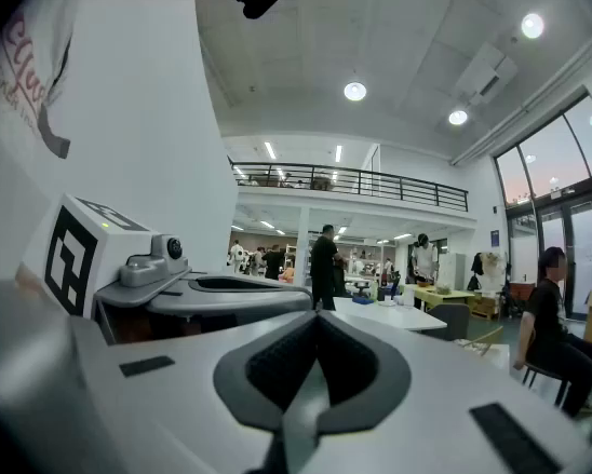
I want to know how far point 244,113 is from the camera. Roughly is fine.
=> Maybe 472 centimetres.
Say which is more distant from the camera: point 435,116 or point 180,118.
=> Point 435,116 is deeper.
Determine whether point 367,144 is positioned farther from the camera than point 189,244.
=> yep
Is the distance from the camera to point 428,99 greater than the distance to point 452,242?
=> nope
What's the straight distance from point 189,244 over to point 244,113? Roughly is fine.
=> I get 536 centimetres.
